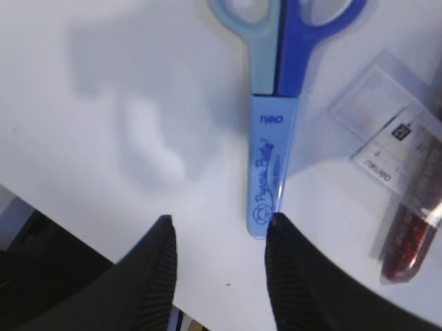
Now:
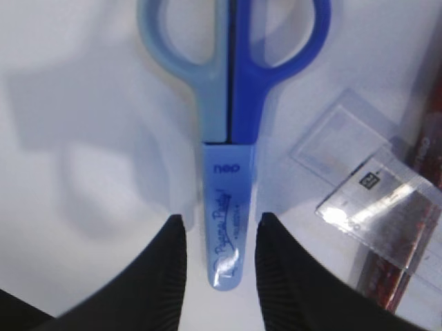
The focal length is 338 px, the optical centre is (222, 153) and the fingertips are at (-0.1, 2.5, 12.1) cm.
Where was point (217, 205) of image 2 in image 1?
[260, 154]
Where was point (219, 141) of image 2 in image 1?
[267, 93]
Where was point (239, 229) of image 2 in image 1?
[278, 178]
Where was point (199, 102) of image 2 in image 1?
[252, 56]
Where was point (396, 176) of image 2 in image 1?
[427, 127]
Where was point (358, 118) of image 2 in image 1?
[392, 78]
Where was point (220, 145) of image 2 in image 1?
[267, 97]
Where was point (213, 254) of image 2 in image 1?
[253, 201]
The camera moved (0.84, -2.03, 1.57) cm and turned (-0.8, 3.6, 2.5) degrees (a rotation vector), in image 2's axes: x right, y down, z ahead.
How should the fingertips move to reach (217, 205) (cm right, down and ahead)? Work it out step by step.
Match in image 1: (260, 154)
Lens distortion: small
Without the rotation = (260, 154) rotated by (0.8, -3.6, -2.5) degrees = (239, 148)
Parallax in y = 148 - 205 = -57 px
Pixels from centre = 148 - 153 = -5 px
Depth = (focal length * move down - pixels from centre * move ahead) / parallax = (338 * (-2.03) - (-5) * 1.57) / (-57) = (-686.14 - (-7.85)) / (-57) = -678.29 / (-57) = 11.9 cm
Right of the camera = (x - centre x) * depth / focal length = (217 - 222) * 11.9 / 338 = -0.2 cm
Down from the camera = (y - centre y) * depth / focal length = (205 - 153) * 11.9 / 338 = 1.8 cm
From the fingertips = (right, down, depth) - fingertips = (-0.2, 1.8, 11.9) - (-0.1, 2.5, 12.1) = (-0.1, -0.7, -0.2) cm
Between the fingers? yes
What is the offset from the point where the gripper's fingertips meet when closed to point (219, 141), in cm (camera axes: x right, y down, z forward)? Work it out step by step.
Match in image 1: (267, 93)
Lens distortion: small
Without the rotation = (267, 93) rotated by (0.8, -3.6, -2.5) degrees = (243, 87)
Parallax in y = 87 - 141 = -54 px
Pixels from centre = 87 - 153 = -66 px
Depth = (focal length * move down - pixels from centre * move ahead) / parallax = (338 * (-2.03) - (-66) * 1.57) / (-54) = (-686.14 - (-103.62)) / (-54) = -582.52 / (-54) = 10.8 cm
Right of the camera = (x - centre x) * depth / focal length = (219 - 222) * 10.8 / 338 = -0.1 cm
Down from the camera = (y - centre y) * depth / focal length = (141 - 153) * 10.8 / 338 = -0.4 cm
From the fingertips = (right, down, depth) - fingertips = (-0.1, -0.4, 10.8) - (-0.1, 2.5, 12.1) = (0.0, -2.9, -1.3) cm
Between the fingers? no
